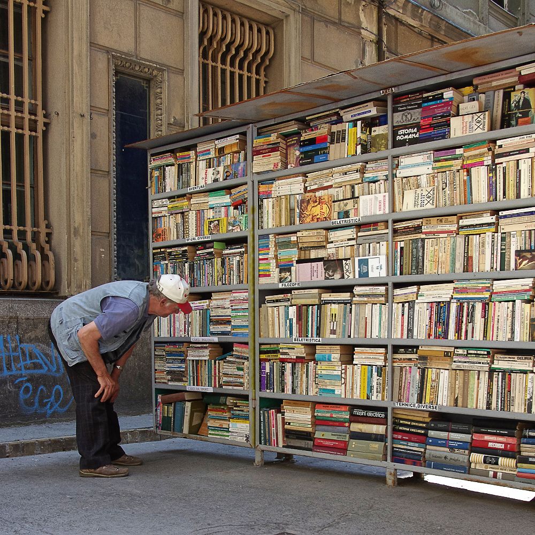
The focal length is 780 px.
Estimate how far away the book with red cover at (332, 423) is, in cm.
630.5
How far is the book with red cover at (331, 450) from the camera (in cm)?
628.5
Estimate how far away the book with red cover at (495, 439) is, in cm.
540.6
